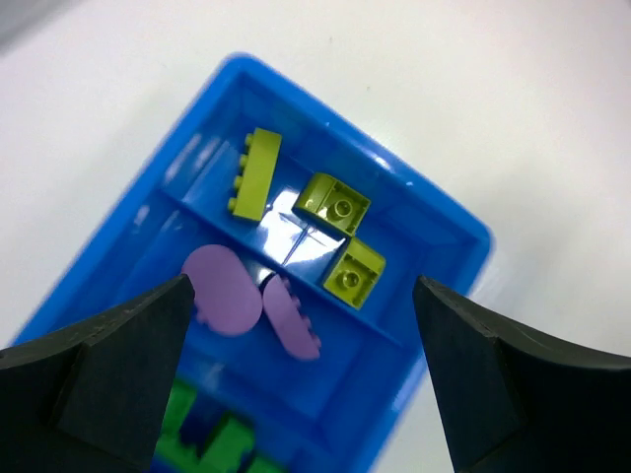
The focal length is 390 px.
<question>How far is the point at [299, 423] from where the picture was taken?</question>
<answer>25.9 cm</answer>
<question>how far is it the point at [299, 423] to the point at [487, 34]</question>
<answer>36.8 cm</answer>
<question>Identify the one closer to the camera: the point at [152, 64] or the point at [506, 162].</question>
<answer>the point at [152, 64]</answer>
<question>what depth is the point at [296, 109] at</question>
<answer>22.9 cm</answer>
<question>Is the point at [3, 229] farther from the camera than the point at [487, 34]?</question>
<answer>no</answer>
<question>What depth does the camera see the point at [456, 112] at?</question>
<answer>34.1 cm</answer>
